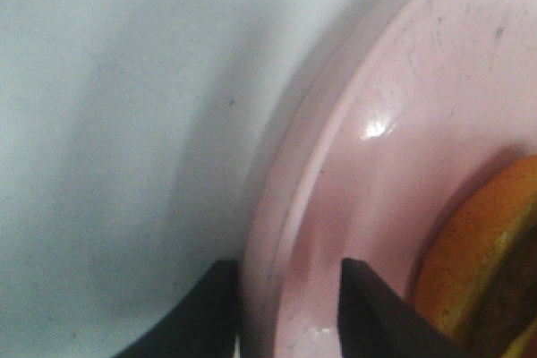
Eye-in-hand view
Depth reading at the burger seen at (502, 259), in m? 0.138 m
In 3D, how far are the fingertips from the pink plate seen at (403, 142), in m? 0.057 m
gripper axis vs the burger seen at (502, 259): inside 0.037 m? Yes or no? no
